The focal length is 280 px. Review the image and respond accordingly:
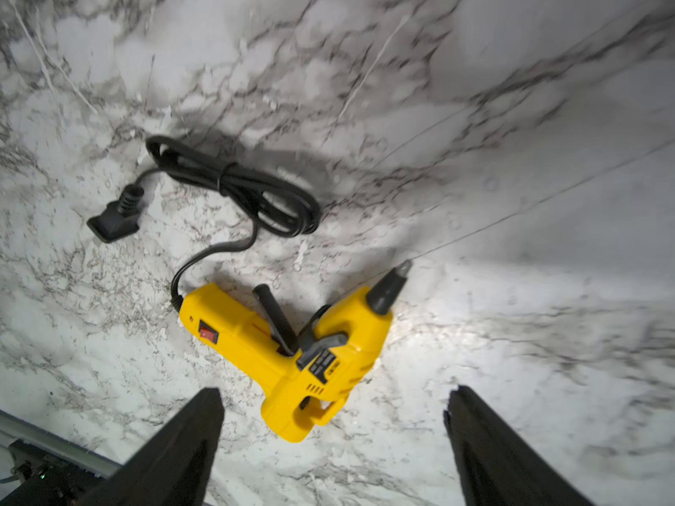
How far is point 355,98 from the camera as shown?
14.0cm

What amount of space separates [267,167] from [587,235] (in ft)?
0.52

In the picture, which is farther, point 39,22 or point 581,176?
point 39,22

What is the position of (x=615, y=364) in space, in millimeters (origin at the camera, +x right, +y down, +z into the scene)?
(127, 47, 131)

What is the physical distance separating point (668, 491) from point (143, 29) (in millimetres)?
360

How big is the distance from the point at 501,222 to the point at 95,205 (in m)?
0.28

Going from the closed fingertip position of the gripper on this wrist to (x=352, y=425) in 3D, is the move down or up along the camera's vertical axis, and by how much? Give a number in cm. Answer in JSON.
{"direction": "down", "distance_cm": 5.7}

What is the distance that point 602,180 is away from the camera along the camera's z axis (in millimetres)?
117

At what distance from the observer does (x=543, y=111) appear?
0.12 meters

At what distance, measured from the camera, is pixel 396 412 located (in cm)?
17.6

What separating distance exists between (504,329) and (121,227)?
243 millimetres

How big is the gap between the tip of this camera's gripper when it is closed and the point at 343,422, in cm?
11.1

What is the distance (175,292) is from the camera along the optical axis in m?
0.21

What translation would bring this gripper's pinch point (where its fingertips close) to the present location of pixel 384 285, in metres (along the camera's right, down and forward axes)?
(0.023, -0.034, 0.042)

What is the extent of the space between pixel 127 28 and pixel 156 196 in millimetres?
98

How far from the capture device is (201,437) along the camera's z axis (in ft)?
0.28

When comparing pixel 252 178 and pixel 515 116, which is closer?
pixel 515 116

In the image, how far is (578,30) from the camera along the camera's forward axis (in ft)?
0.35

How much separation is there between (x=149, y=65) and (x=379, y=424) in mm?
256

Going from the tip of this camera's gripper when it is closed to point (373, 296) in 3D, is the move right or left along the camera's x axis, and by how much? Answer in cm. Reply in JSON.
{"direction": "right", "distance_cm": 1.8}

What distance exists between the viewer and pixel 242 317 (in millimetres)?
180

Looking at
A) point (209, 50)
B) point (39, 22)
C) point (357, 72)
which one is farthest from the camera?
point (39, 22)

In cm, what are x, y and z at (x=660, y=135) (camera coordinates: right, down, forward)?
(12.3, -4.2, 10.8)

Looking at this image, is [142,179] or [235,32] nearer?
[235,32]

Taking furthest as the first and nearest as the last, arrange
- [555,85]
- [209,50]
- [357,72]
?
[209,50]
[357,72]
[555,85]

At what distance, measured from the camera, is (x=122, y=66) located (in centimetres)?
18.1

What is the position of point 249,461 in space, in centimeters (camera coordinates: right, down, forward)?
(-7.2, 15.8, 23.3)
